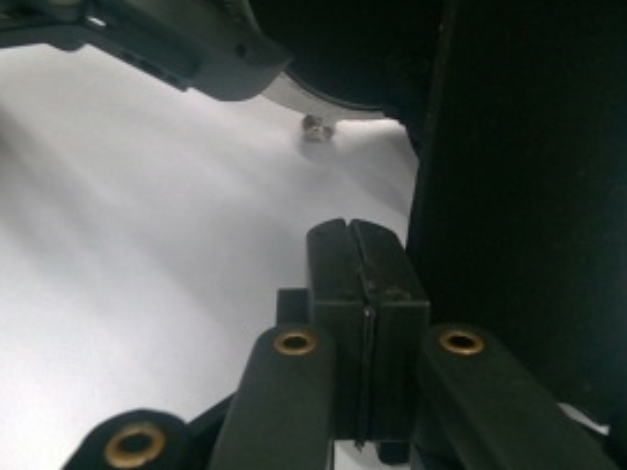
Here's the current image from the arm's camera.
Query: Which is nearer in depth, pixel (524,65) or pixel (376,332)?
Result: pixel (376,332)
Query: Work out how far pixel (132,369) is from the camera's viewpoint. Roughly is fine.
Result: about 0.13 meters
Query: how far away is pixel (482,180) from pixel (132,369)
Roughly is fine.
Result: about 0.10 meters
Query: Depth reading at pixel (482,180)? Roughly is fine.
Result: about 0.09 meters
